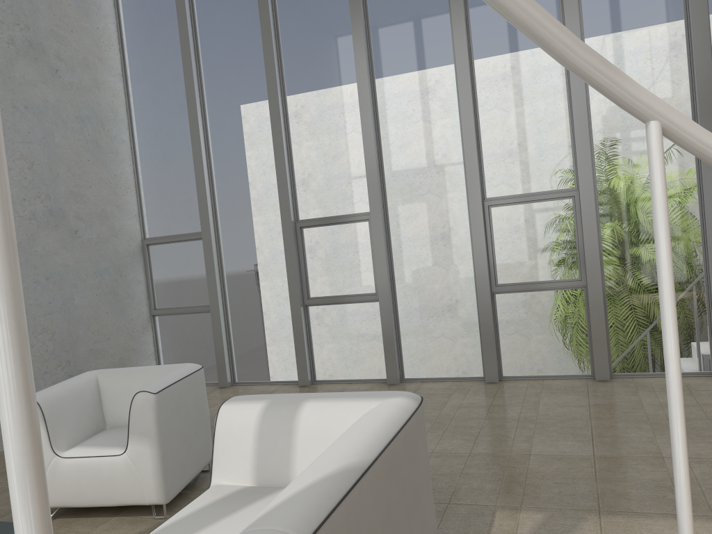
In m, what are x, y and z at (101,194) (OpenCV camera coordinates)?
(-2.54, -0.72, 6.14)

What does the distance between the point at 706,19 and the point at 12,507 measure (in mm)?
5616

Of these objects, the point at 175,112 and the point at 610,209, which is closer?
the point at 610,209

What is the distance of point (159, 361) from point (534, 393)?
13.1 feet

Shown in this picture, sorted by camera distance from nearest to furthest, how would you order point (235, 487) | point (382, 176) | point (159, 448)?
point (235, 487), point (159, 448), point (382, 176)

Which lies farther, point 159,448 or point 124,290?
point 124,290

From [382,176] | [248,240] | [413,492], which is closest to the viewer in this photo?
[413,492]

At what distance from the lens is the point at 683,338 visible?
502 cm

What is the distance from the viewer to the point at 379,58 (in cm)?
569

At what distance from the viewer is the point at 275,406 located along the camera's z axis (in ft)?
8.86

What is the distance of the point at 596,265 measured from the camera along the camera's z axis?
5094 mm

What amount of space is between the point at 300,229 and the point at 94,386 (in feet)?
8.87

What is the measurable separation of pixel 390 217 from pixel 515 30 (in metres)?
1.94

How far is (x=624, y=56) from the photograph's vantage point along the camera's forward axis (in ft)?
16.4

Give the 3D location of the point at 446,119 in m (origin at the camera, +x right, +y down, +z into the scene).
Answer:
(0.81, -1.32, 5.53)

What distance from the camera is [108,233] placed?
6.20 m

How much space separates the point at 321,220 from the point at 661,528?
4.01m

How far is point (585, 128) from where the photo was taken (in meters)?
5.04

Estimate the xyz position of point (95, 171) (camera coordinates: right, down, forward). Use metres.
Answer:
(-2.57, -0.94, 6.09)

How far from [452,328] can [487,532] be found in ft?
9.67

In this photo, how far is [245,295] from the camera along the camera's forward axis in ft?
20.8

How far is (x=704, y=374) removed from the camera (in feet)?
16.4
